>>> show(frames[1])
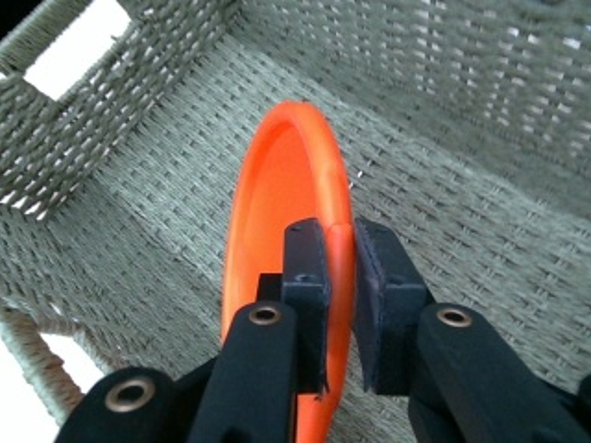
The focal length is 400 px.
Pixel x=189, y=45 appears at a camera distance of 13.0 inches.
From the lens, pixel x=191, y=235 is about 11.5 inches away.
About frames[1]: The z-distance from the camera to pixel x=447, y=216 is 9.9 inches.
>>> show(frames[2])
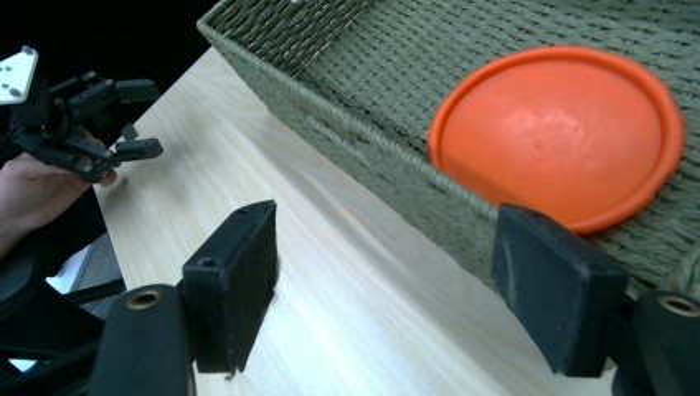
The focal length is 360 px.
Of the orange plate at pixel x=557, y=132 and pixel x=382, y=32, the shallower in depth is the orange plate at pixel x=557, y=132.
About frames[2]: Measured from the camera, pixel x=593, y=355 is 2.8 inches away.
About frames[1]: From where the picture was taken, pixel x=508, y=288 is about 9.0 inches away.
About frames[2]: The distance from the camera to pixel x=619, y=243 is 8.3 inches.
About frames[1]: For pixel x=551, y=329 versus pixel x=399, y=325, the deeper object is pixel x=551, y=329.
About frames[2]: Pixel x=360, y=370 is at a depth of 9.7 inches.
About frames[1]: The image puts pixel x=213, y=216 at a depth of 11.5 inches.
